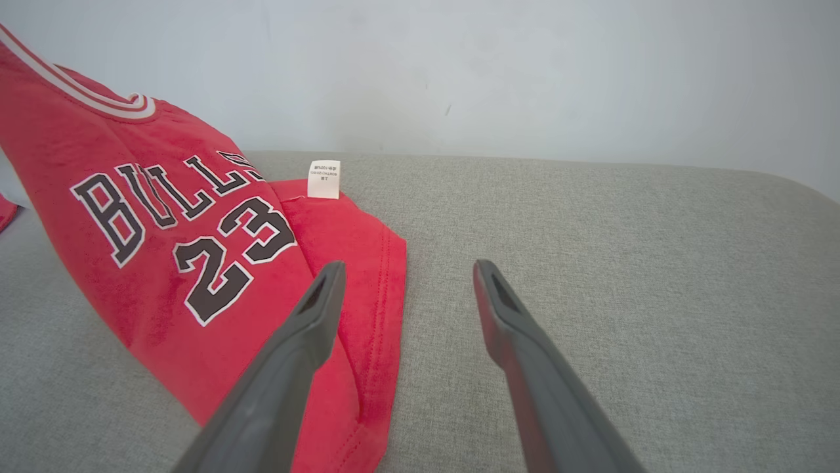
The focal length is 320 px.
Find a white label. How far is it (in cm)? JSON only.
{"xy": [325, 179], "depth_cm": 25.1}
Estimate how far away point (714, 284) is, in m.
0.21
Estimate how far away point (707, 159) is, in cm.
43.5
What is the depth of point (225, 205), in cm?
25.2
